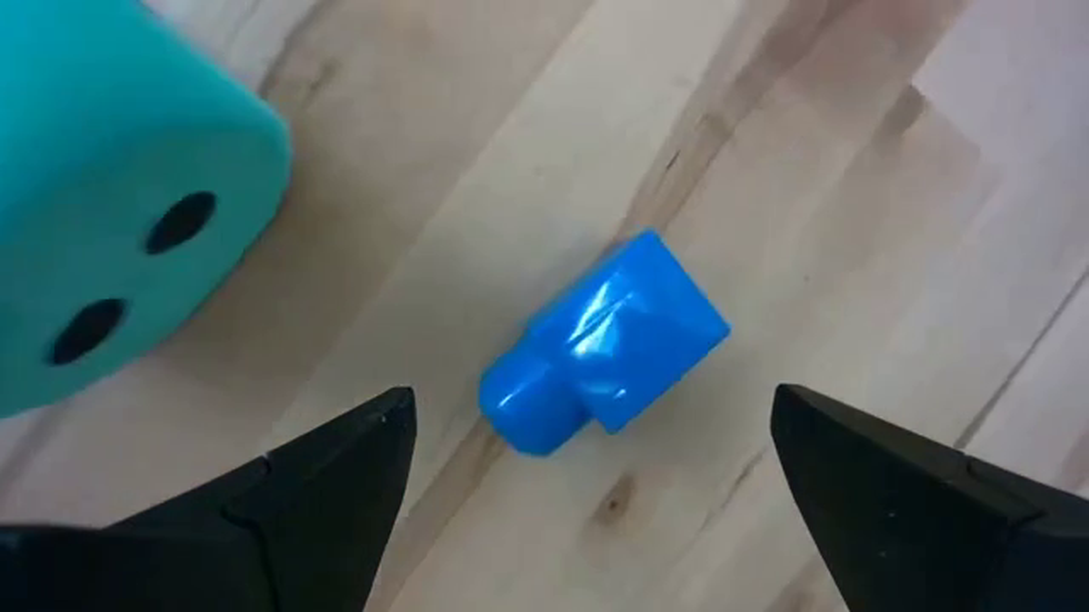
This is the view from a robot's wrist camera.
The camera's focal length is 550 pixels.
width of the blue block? Approximately 3.3 cm.
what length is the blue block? Approximately 5.9 cm.
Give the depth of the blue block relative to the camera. Approximately 12.6 cm.
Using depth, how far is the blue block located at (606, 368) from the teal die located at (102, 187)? Approximately 9.7 cm.
